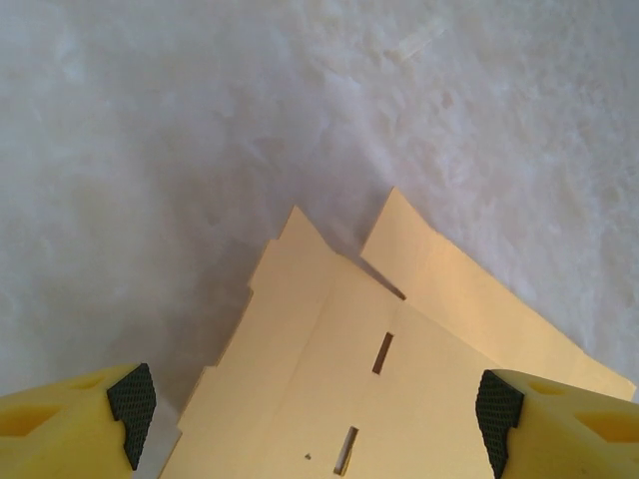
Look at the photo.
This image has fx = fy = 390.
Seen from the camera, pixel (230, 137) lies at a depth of 17.2cm.
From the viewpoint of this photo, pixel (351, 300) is 18.3cm away.
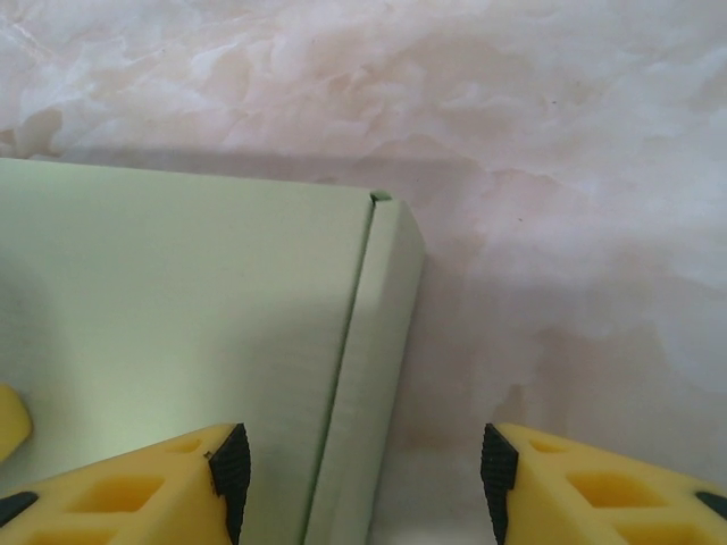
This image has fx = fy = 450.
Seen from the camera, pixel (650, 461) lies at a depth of 10.9cm.
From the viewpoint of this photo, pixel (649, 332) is 11.5cm away.
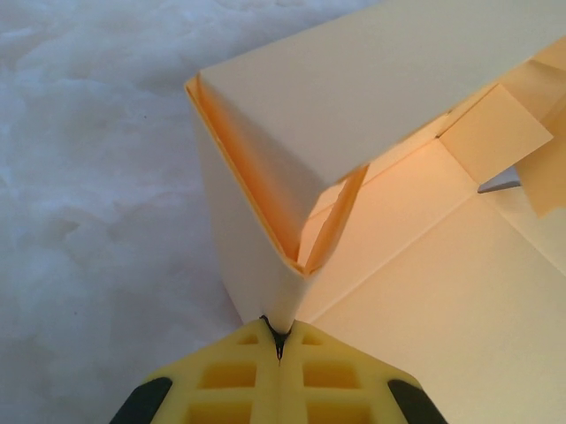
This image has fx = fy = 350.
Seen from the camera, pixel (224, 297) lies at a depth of 15.3cm.
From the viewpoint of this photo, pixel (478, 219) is 18.0cm away.
